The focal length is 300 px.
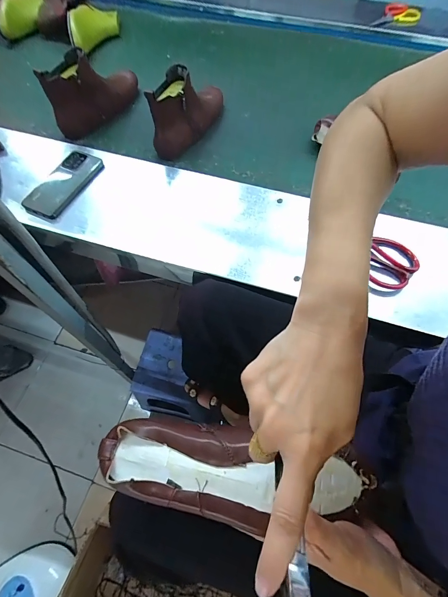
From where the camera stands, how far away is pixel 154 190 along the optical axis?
0.630 m

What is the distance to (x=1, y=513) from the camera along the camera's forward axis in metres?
1.016

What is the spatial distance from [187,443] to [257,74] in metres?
1.267

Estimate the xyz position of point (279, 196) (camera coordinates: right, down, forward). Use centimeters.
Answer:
(11.2, -20.5, 60.3)

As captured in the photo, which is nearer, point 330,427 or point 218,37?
point 330,427

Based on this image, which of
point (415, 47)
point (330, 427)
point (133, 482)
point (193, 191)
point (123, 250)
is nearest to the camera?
point (330, 427)

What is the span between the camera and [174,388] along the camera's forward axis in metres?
0.946

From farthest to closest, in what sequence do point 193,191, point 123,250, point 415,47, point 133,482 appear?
point 415,47, point 193,191, point 123,250, point 133,482

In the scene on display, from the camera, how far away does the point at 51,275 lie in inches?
19.37

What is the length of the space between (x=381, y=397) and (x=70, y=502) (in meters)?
1.135

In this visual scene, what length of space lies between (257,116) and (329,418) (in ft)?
4.303

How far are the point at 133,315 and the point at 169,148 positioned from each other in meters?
0.822

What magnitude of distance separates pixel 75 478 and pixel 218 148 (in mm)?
1177

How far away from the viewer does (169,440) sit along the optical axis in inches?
11.54

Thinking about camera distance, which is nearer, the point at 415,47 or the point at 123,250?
the point at 123,250

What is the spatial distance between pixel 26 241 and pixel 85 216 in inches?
6.90

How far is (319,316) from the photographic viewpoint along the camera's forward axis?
0.674 feet

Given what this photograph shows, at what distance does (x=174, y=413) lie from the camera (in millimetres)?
1099

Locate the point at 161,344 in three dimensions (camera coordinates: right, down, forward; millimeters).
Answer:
(-211, 156, 1008)

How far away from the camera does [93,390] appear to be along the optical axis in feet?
3.916

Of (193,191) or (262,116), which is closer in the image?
(193,191)

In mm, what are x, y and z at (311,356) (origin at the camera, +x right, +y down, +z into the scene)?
(57, 37, 196)

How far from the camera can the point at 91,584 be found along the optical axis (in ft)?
2.917
